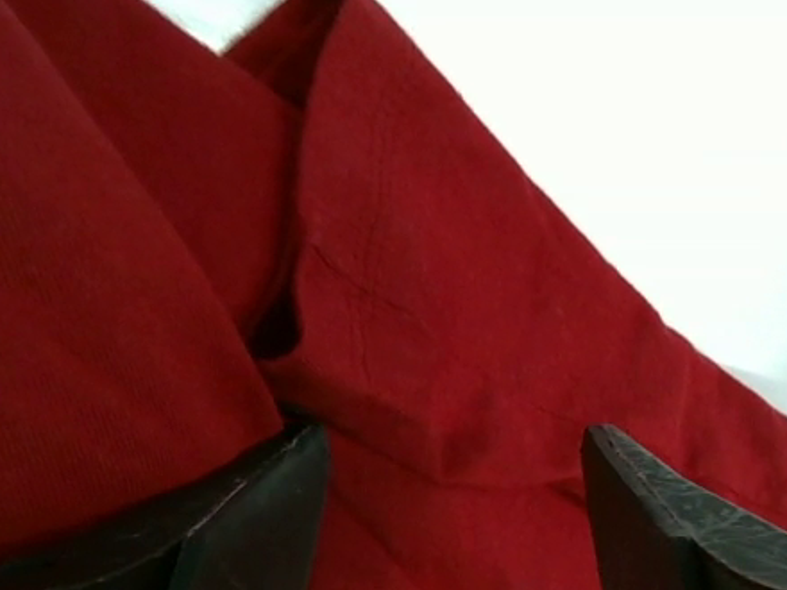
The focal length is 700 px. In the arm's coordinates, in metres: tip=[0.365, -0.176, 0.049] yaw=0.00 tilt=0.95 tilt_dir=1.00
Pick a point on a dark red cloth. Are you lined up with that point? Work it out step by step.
Dark red cloth: pixel (165, 238)
Where the gripper would land if lowered vertically: (437, 431)
Error right in the image ≈ -0.056 m
Error up in the image ≈ 0.040 m
Image right, in the arm's axes = (cos(yaw), sin(yaw)) = (cos(0.00), sin(0.00)) = (1.000, 0.000)
Image up, in the arm's axes = (-sin(yaw), cos(yaw)) = (0.000, 1.000)
Move = error right × image right + error up × image up = -0.056 × (1.000, 0.000) + 0.040 × (0.000, 1.000) = (-0.056, 0.040) m
Goal = tip + move = (0.365, -0.176) + (-0.056, 0.040) = (0.309, -0.136) m
Distance to move = √((-0.056)² + 0.040²) = 0.069 m
Lined up (within 0.02 m)? 0.069 ≥ 0.02, so no
